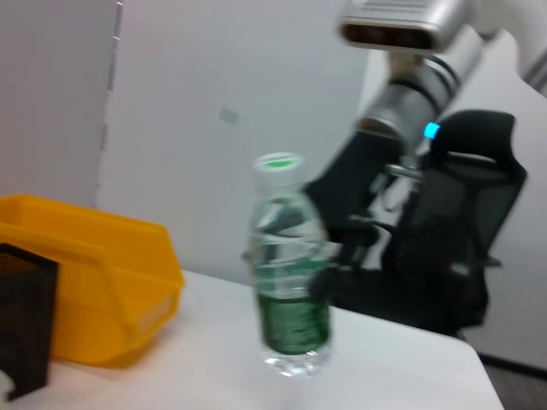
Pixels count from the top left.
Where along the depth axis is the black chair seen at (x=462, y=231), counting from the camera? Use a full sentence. The black chair seen at (x=462, y=231) sits 2128 millimetres from the camera.
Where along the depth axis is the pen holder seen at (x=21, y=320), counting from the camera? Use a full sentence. The pen holder seen at (x=21, y=320) sits 411 millimetres from the camera.
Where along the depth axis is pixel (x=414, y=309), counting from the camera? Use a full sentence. Pixel (x=414, y=309) sits 1877 millimetres from the camera.
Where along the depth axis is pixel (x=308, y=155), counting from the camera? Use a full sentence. Pixel (x=308, y=155) sits 836 millimetres from the camera.
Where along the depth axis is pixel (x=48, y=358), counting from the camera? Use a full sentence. Pixel (x=48, y=358) sits 444 millimetres from the camera.
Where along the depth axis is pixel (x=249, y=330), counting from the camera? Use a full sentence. Pixel (x=249, y=330) sits 652 millimetres from the camera.
